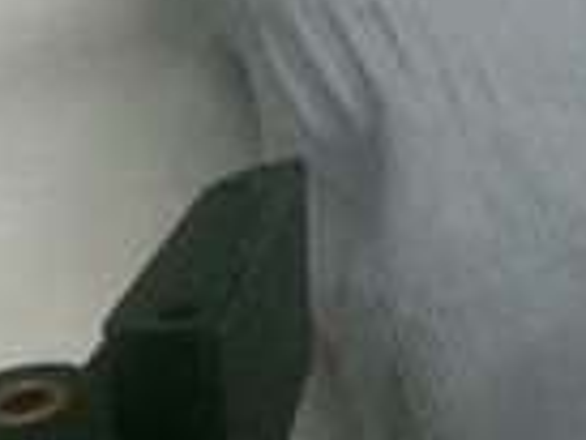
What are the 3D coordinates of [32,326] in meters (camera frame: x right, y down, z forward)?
(-0.041, 0.017, 0.161)

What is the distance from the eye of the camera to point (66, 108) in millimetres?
193

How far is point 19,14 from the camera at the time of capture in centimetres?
21.0

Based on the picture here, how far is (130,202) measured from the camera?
178mm

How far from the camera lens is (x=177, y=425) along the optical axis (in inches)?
2.99

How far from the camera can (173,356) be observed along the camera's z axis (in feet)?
0.246

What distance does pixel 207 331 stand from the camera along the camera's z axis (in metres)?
0.075

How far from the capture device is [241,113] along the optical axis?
0.194 m

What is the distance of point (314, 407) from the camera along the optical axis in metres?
0.147

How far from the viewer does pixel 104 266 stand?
0.169 m

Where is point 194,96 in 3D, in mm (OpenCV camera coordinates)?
(-19, -26, 197)
